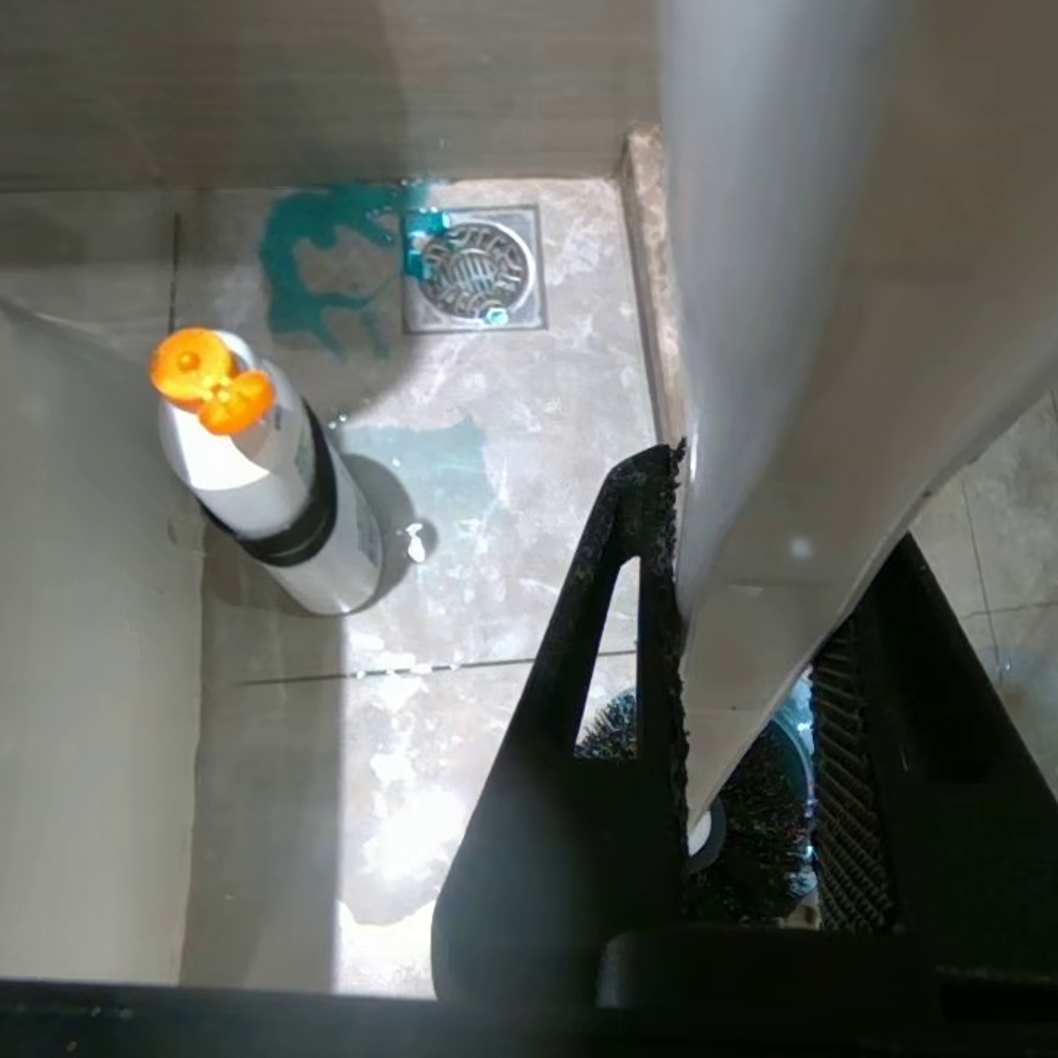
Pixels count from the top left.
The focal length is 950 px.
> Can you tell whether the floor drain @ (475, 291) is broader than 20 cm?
No
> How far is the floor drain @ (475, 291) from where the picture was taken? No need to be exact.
69 cm
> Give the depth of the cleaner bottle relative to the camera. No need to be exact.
40 cm
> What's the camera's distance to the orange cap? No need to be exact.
37 cm
